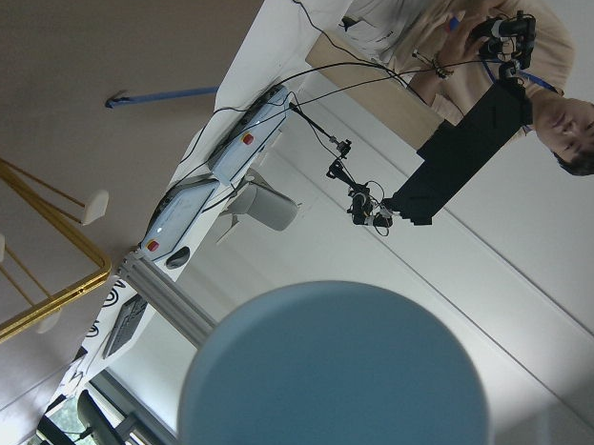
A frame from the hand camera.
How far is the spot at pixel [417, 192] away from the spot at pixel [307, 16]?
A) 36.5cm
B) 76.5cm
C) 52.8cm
C
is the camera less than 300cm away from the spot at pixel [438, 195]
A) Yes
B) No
A
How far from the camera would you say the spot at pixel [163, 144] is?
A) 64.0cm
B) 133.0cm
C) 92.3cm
A
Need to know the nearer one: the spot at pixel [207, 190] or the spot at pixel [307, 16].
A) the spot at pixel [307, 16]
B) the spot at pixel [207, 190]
A
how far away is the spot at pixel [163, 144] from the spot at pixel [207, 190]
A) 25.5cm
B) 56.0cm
B
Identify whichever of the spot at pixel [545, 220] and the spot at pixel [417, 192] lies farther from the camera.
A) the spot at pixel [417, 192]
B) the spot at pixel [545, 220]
B
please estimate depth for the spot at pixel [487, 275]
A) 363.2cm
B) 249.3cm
B
